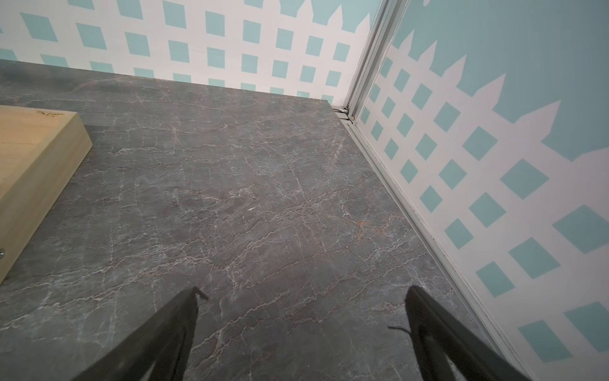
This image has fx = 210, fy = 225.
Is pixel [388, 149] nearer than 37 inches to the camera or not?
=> Yes
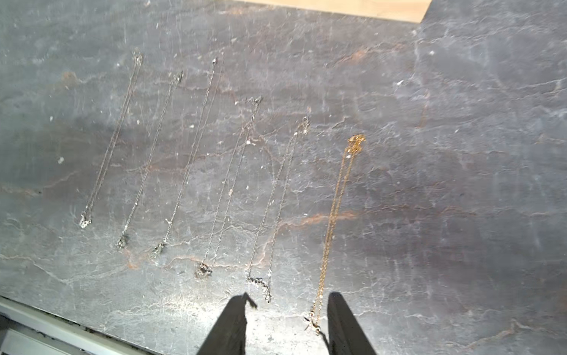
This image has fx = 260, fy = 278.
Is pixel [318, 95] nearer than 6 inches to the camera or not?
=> No
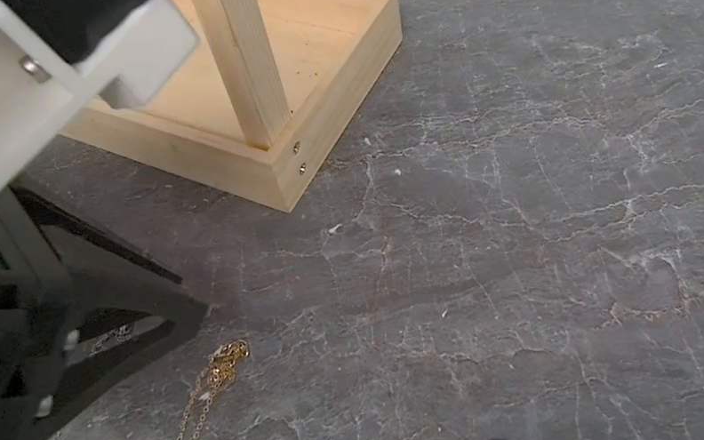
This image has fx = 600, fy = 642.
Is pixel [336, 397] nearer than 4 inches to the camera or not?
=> No
